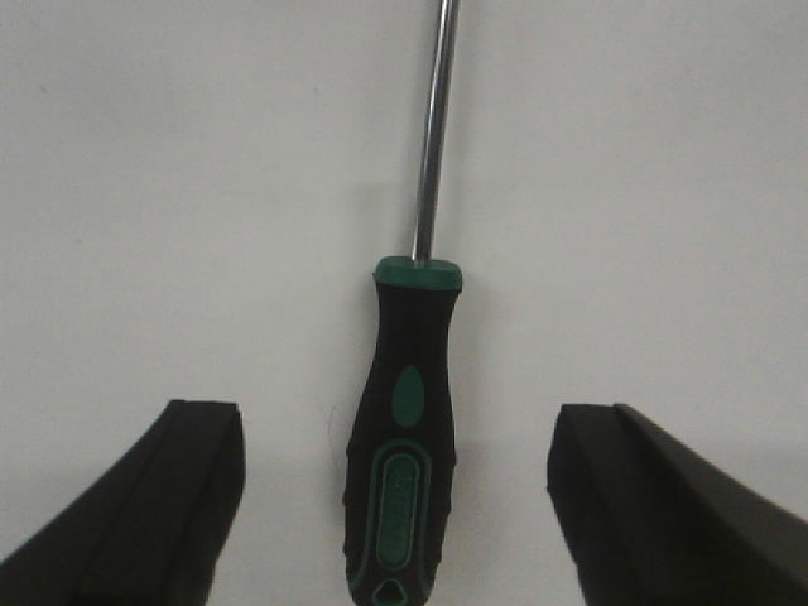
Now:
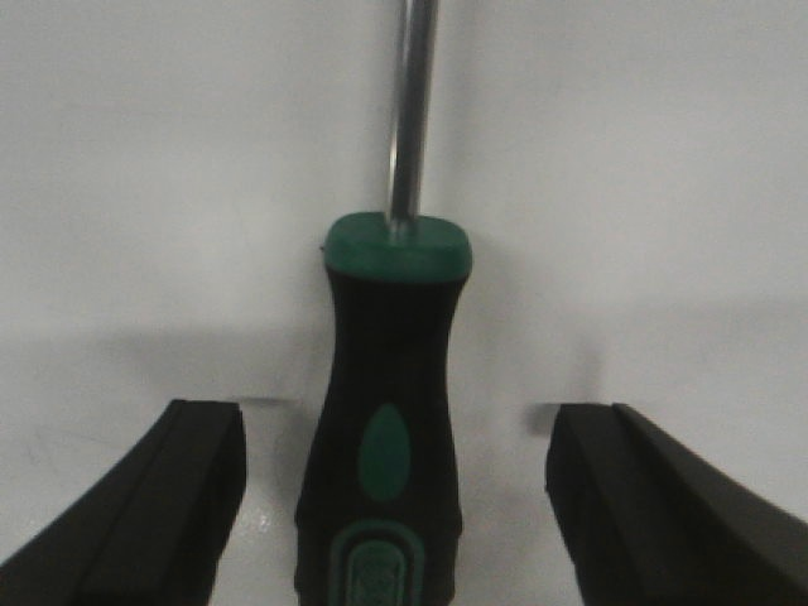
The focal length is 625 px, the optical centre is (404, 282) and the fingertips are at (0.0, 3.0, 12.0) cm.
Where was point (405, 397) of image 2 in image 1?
[422, 362]
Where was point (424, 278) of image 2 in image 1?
[434, 287]
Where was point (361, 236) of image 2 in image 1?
[397, 264]
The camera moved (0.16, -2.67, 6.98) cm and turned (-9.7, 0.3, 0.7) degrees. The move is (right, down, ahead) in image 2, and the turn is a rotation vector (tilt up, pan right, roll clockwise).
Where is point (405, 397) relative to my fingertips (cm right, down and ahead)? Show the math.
Same point in image 1: (422, 362)
Lens distortion: small
Corrected for the turn = (422, 362) rotated by (9.7, -0.3, -0.7) degrees = (419, 256)
Parallax in y = 256 - 397 = -141 px
Pixels from centre = 256 - 282 = -26 px
Depth = (focal length × move down - pixels from centre × move ahead) / parallax = (625 × (-2.67) - (-26) × 6.98) / (-141) = (-1668.75 - (-181.48)) / (-141) = -1487.27 / (-141) = 10.5 cm
Right of the camera = (x - centre x) × depth / focal length = (405 - 404) × 10.5 / 625 = 0.0 cm
Down from the camera = (y - centre y) × depth / focal length = (397 - 282) × 10.5 / 625 = 1.9 cm
Offset = (right, down, depth) - fingertips = (0.0, 1.9, 10.5) - (0.0, 3.0, 12.0) = (0.0, -1.1, -1.5) cm
Between the fingers? maybe
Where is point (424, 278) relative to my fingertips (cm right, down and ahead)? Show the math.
Same point in image 1: (434, 287)
Lens distortion: small
Corrected for the turn = (434, 287) rotated by (9.7, -0.3, -0.7) degrees = (430, 180)
Parallax in y = 180 - 278 = -98 px
Pixels from centre = 180 - 282 = -102 px
Depth = (focal length × move down - pixels from centre × move ahead) / parallax = (625 × (-2.67) - (-102) × 6.98) / (-98) = (-1668.75 - (-711.96)) / (-98) = -956.79 / (-98) = 9.8 cm
Right of the camera = (x - centre x) × depth / focal length = (424 - 404) × 9.8 / 625 = 0.3 cm
Down from the camera = (y - centre y) × depth / focal length = (278 - 282) × 9.8 / 625 = -0.1 cm
Offset = (right, down, depth) - fingertips = (0.3, -0.1, 9.8) - (0.0, 3.0, 12.0) = (0.3, -3.1, -2.2) cm
Between the fingers? no
